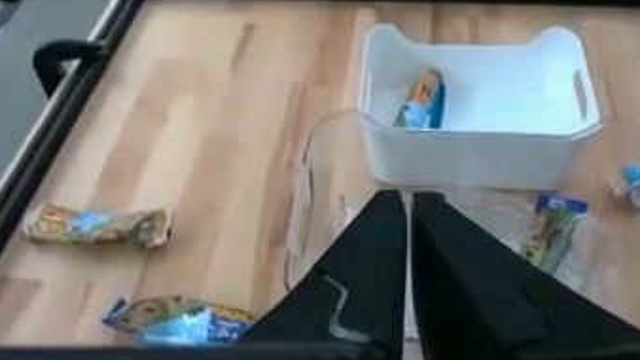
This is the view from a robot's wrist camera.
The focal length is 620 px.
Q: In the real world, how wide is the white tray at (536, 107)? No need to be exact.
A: 8 in
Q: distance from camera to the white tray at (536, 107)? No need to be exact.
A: 23 in
